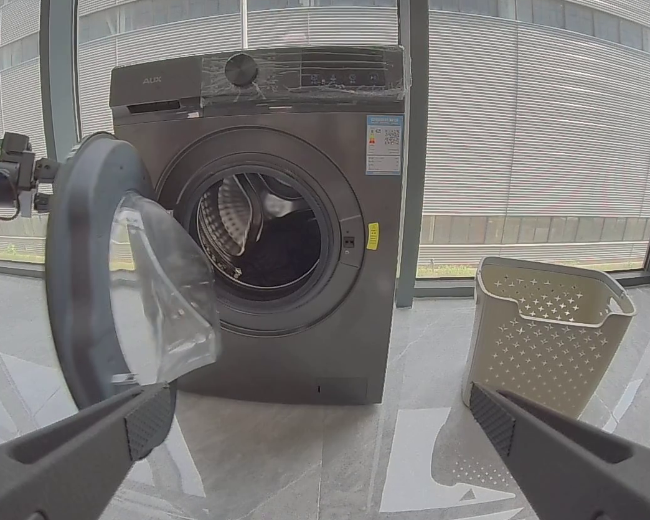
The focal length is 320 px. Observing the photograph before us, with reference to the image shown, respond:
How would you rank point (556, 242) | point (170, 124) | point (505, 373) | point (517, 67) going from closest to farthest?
point (170, 124) → point (505, 373) → point (517, 67) → point (556, 242)

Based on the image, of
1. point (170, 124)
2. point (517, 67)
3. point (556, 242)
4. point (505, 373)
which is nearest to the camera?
point (170, 124)

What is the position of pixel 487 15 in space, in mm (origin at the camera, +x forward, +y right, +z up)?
(896, 597, 857)

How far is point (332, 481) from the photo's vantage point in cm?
62.2

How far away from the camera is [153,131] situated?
1.796 ft

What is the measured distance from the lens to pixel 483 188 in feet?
3.898

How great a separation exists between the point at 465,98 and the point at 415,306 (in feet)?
2.676

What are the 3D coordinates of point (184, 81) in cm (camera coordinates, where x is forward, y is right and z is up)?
(50.5, -25.7, 32.3)

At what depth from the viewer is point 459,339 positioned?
3.498ft

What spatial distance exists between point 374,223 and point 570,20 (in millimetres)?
1238

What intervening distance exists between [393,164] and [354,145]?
0.078 metres

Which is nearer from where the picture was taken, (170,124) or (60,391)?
(170,124)

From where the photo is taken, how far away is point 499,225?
1.265 metres

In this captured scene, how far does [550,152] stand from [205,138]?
1286 millimetres

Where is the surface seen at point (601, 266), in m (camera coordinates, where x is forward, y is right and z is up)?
(1.335, 1.377, -0.068)

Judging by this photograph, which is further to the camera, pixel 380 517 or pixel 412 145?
pixel 412 145

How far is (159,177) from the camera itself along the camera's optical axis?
0.586 m

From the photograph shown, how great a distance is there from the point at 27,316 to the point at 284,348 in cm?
121.7

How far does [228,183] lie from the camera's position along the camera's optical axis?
63.7cm

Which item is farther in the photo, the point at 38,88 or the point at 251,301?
the point at 38,88

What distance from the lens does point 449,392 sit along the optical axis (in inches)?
33.35

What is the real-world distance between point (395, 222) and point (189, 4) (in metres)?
1.169

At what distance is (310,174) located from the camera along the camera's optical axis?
1.911 ft
